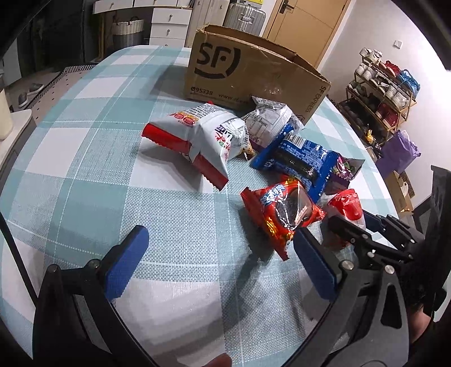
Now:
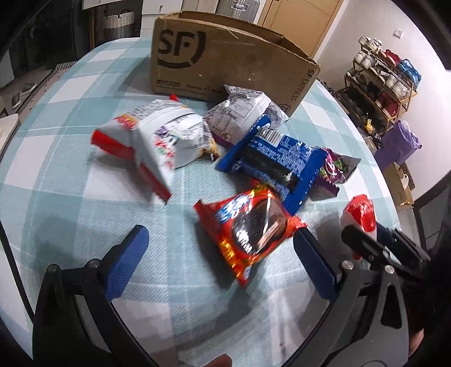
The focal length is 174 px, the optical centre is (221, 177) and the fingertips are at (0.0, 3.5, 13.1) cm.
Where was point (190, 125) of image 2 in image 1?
[237, 127]
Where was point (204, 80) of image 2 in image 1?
[235, 91]
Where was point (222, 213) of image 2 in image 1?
[267, 197]
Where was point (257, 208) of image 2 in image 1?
[291, 194]
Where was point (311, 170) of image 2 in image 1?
[326, 168]
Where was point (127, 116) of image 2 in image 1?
[184, 114]
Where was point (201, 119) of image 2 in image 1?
[243, 123]
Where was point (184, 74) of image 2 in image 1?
[217, 84]
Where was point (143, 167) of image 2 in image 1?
[199, 159]
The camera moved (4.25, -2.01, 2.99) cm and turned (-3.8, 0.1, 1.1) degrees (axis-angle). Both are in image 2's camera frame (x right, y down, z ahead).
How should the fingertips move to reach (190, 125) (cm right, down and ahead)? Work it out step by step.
Match in image 1: (237, 127)
Lens distortion: small
Corrected for the turn = (237, 127) rotated by (3.8, -0.1, -1.1) degrees = (236, 114)
Parallax in x = 236 - 190 = 46 px
Pixels from centre = 236 - 221 = 15 px
Depth = (focal length * move right - pixels from centre * move ahead) / parallax = (174 * 4.25 - 15 * 2.99) / 46 = (739.5 - 44.85) / 46 = 694.65 / 46 = 15.1 cm
Right of the camera ~ -2.8 cm
Down from the camera ~ -4.7 cm
Offset = (right, down, depth) - fingertips = (-2.8, -4.7, 15.1) - (0.0, 3.5, 13.1) = (-2.8, -8.2, 2.0) cm
Would the fingertips close on that exact spot? no
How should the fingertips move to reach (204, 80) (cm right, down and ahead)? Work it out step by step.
Match in image 1: (235, 91)
Lens distortion: too large to triangulate
Estimated depth ~ 21.8 cm
Right of the camera ~ -2.3 cm
Down from the camera ~ -13.7 cm
Offset = (right, down, depth) - fingertips = (-2.3, -13.7, 21.8) - (0.0, 3.5, 13.1) = (-2.3, -17.2, 8.7) cm
Would the fingertips close on that exact spot? no
